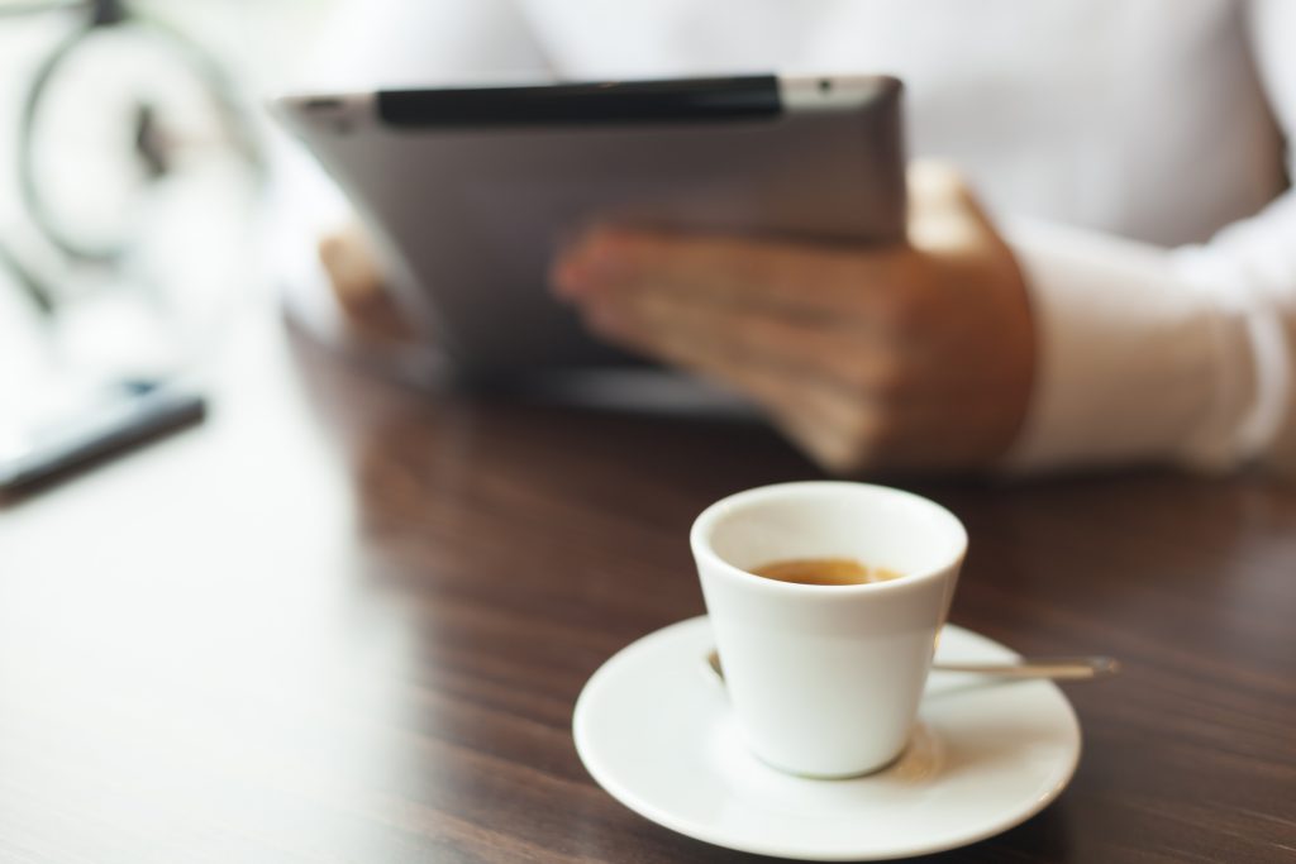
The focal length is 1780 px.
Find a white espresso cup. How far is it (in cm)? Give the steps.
Position in the image: (827, 635)
Endpoints: (824, 774), (829, 482)
Size in the image = sqrt((829 - 824)**2 + (774 - 482)**2) = 292 px
Real size ~ 6.5 cm
Distance from the camera = focal length * real size / size in the image = 1780 * 6.5 / 292 = 39.6 cm
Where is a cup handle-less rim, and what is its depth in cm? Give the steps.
Position in the image: (810, 486)
Endpoints: (691, 530), (966, 548)
Size in the image = sqrt((966 - 691)**2 + (548 - 530)**2) = 276 px
Real size ~ 6.3 cm
Distance from the camera = focal length * real size / size in the image = 1780 * 6.3 / 276 = 40.6 cm
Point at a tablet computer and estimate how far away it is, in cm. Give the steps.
Position in the image: (580, 173)
Endpoints: (362, 215), (901, 148)
Size in the image = sqrt((901 - 362)**2 + (215 - 148)**2) = 543 px
Real size ~ 17.1 cm
Distance from the camera = focal length * real size / size in the image = 1780 * 17.1 / 543 = 56.1 cm
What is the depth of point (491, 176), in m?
0.568
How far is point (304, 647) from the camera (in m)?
0.473
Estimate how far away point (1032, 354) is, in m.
0.590
